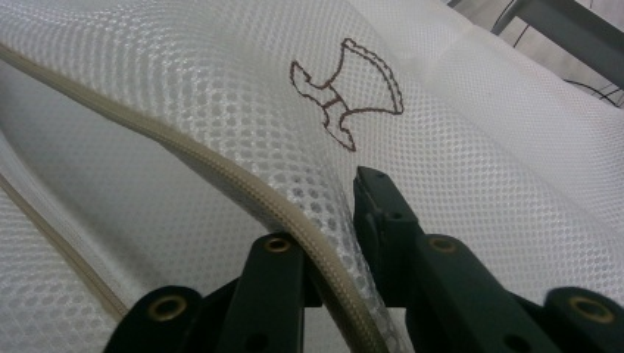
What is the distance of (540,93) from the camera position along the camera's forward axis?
0.292 m

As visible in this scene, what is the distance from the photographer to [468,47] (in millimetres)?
306

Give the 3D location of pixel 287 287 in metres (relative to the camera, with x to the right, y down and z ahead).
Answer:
(-0.004, 0.021, 0.061)

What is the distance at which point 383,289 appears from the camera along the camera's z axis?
80 mm

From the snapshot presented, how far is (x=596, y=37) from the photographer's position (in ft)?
3.793

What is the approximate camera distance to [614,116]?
28.0 centimetres

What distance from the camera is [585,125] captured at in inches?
11.12

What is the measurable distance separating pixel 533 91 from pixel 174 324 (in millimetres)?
346

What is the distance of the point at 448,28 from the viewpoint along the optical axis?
1.021 ft

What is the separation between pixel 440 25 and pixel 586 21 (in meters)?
1.282

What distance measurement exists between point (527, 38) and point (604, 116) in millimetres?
1756

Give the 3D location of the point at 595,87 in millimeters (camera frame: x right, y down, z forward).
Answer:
(1397, -441, 1557)

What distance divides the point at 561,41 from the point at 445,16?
4.222ft

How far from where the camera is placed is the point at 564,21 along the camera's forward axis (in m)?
1.181

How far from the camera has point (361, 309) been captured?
0.076m

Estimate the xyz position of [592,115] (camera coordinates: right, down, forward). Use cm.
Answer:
(25.1, -5.5, 28.3)
